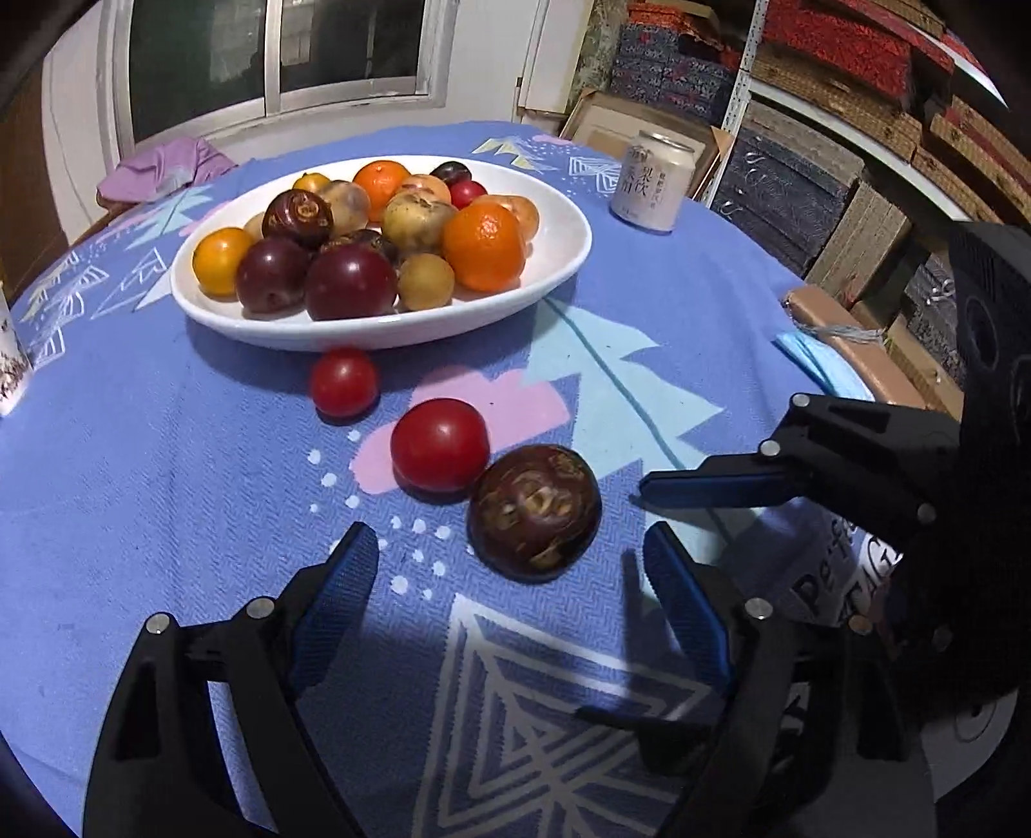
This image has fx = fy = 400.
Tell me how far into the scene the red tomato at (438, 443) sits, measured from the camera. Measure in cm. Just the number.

11.9

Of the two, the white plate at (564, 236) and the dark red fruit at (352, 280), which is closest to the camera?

dark red fruit

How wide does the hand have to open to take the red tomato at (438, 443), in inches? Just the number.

1.3

